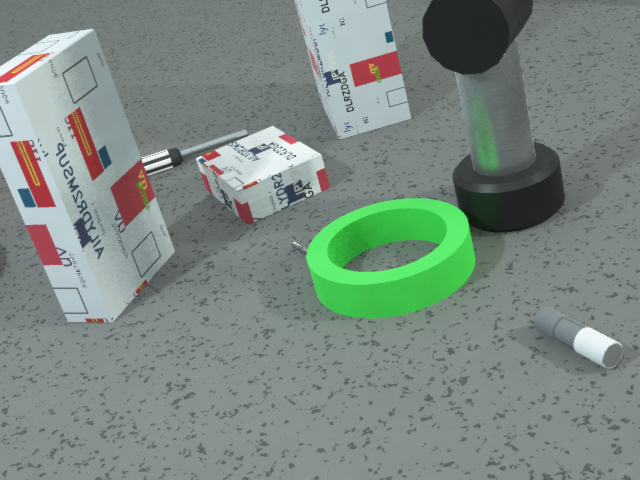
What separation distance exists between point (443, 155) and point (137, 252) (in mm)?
242

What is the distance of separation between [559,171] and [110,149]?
29.2 centimetres

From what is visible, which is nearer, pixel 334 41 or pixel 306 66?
pixel 334 41

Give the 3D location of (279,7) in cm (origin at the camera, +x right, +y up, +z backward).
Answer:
(-5.1, 29.2, -125.5)

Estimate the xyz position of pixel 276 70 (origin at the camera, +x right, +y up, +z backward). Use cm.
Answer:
(-4.5, 17.6, -103.8)

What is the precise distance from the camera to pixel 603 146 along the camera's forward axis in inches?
27.83

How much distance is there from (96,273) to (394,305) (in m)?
0.199

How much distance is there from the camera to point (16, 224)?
847mm

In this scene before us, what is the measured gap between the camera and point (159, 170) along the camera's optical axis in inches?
34.06

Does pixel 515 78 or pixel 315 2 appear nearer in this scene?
pixel 515 78

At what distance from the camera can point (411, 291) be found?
22.71 inches

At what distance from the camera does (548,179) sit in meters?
0.622

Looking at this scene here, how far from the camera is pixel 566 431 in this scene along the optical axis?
18.30 inches

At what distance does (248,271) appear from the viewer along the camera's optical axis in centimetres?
67.5

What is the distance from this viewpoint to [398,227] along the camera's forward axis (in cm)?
65.5

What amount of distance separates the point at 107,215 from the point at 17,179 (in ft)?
0.210

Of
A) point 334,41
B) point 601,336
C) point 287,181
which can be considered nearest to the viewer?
point 601,336
